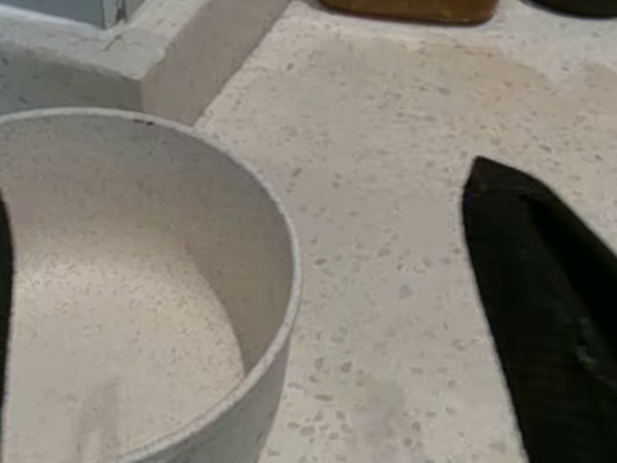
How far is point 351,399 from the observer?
248mm

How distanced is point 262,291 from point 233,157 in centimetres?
3.5

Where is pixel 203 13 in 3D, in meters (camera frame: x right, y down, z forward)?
(-0.036, -0.073, 0.311)

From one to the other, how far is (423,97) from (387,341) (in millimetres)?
116

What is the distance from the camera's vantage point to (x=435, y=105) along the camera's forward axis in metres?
0.342

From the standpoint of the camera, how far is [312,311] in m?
0.270

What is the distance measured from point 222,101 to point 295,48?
45 mm

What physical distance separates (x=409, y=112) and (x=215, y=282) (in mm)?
113

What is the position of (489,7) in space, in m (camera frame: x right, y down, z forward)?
(0.068, -0.086, 0.376)

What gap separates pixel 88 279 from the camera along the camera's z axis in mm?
269

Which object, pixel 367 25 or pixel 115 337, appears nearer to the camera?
pixel 115 337

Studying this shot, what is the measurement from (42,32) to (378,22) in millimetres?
142

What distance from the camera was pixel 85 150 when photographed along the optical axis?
249mm

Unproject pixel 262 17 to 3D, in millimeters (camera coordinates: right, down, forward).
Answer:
(-19, -82, 362)

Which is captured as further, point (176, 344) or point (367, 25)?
point (367, 25)

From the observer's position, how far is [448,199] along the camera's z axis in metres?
0.307

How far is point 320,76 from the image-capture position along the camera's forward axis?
35.3 cm

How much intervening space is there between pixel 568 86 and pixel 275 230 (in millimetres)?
170

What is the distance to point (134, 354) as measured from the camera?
250 millimetres

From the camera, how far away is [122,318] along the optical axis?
0.851 feet
